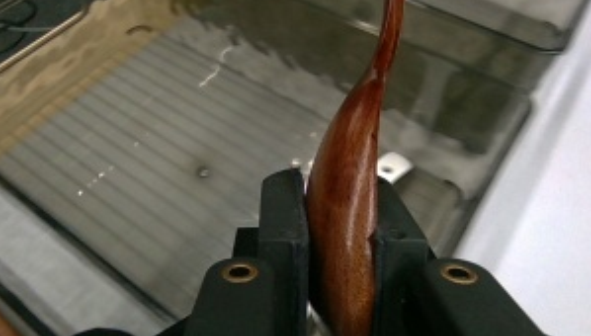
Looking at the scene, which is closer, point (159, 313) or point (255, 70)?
point (159, 313)

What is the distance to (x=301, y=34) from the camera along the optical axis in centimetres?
23.6

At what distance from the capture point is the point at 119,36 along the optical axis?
0.30 meters

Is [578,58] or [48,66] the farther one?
[578,58]

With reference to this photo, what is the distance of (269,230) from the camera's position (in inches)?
3.10

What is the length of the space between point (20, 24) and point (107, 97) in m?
0.06

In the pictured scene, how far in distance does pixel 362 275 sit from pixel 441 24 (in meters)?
0.17

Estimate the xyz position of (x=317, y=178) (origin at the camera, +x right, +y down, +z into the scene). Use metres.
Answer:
(0.004, 0.002, 0.087)

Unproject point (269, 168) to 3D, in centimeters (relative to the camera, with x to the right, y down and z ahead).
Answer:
(-1.5, 0.1, 24.6)

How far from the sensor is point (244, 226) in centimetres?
22.6

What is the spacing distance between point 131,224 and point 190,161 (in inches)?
1.92

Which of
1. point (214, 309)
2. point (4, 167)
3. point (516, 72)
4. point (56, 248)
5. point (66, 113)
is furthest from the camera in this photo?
point (66, 113)

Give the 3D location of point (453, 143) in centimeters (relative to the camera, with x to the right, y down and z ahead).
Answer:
(8.9, -1.4, 24.4)

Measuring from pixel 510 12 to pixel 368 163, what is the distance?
0.31 meters

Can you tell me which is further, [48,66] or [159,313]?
[48,66]

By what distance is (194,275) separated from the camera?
21.1 centimetres

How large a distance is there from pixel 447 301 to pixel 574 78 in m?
0.29

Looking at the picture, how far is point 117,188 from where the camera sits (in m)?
0.24

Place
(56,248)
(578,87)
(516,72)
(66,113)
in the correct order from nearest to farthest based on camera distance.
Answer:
(516,72) < (56,248) < (66,113) < (578,87)

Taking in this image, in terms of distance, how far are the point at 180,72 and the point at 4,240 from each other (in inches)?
5.69

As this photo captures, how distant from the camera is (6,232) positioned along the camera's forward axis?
0.22m

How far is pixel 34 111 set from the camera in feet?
0.87

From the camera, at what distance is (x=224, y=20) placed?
0.873 ft
